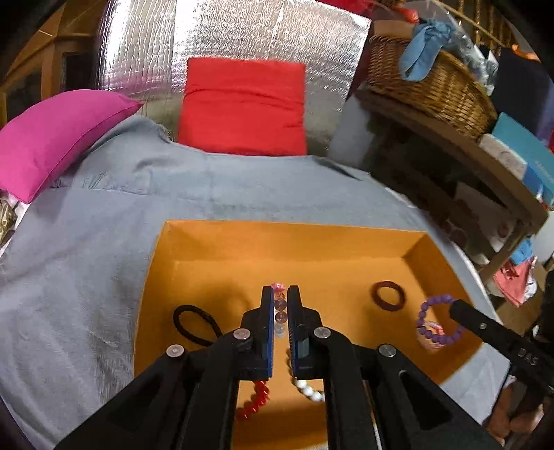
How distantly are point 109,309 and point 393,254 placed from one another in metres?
0.393

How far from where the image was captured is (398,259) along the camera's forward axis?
0.310m

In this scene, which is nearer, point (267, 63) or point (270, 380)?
point (270, 380)

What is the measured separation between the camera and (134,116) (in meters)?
0.327

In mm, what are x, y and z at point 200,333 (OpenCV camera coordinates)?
(-71, 89, 175)

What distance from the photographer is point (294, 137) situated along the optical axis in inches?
23.68

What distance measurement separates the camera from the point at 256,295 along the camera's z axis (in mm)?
219

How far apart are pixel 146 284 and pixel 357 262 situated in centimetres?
25.9

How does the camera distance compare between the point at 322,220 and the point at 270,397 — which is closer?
the point at 270,397

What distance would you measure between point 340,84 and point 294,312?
0.869m

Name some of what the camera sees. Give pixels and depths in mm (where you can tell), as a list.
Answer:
- magenta pillow (55, 138)
- black hair tie (195, 323)
- cloth (69, 270)
- pink-and-white bead bracelet (279, 305)
- red cushion (242, 103): 539 mm
- orange box (221, 249): 228 mm

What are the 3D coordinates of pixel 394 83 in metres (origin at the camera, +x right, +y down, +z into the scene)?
(0.343, -0.449, 0.424)

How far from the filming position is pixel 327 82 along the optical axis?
639mm

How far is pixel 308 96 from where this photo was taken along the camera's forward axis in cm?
68.3

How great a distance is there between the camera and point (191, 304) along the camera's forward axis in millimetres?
195

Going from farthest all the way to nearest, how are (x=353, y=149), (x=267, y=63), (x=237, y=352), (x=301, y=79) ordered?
(x=353, y=149), (x=301, y=79), (x=267, y=63), (x=237, y=352)

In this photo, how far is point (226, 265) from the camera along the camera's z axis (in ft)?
0.783

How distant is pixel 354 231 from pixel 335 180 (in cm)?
27.7
